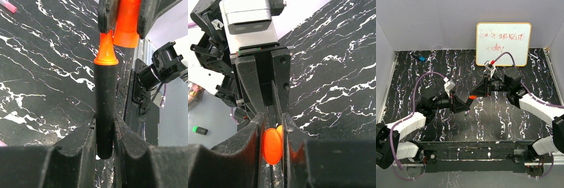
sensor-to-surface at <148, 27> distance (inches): 3
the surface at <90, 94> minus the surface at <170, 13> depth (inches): -9
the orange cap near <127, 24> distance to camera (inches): 4
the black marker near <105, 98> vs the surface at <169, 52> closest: black marker near <105, 98>
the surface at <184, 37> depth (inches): 16
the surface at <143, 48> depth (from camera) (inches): 26
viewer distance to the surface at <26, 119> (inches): 11
